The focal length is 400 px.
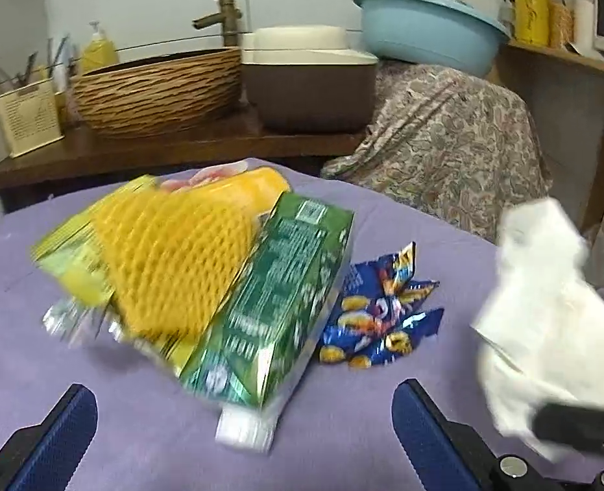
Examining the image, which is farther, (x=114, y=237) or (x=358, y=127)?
(x=358, y=127)

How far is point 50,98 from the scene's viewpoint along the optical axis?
0.74 metres

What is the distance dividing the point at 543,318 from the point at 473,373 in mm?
106

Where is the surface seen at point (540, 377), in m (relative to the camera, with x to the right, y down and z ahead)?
(0.095, 0.048, 0.129)

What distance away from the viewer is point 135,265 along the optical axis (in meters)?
0.19

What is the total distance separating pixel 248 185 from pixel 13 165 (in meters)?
0.68

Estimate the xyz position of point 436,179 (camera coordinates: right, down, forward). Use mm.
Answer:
(253, -125, 712)

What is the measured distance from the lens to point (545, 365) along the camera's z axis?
128 millimetres

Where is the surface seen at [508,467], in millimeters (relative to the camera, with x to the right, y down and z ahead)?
(48, 47, 69)

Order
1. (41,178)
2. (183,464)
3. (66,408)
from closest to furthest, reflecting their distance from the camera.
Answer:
(66,408), (183,464), (41,178)

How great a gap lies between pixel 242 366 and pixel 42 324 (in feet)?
0.60

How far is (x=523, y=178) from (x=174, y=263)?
2.518 feet

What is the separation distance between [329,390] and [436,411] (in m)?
0.13

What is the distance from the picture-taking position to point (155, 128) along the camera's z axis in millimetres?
690

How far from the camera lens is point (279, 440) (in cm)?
18.9

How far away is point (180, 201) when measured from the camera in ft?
0.71

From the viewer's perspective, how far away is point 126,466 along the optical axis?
16.7 cm

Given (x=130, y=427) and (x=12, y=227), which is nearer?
(x=130, y=427)

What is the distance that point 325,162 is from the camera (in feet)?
2.33

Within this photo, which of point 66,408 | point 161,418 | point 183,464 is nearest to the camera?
point 66,408

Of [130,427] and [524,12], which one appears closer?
[130,427]

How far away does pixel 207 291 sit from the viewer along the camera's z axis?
219mm

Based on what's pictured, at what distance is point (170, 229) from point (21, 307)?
171 mm
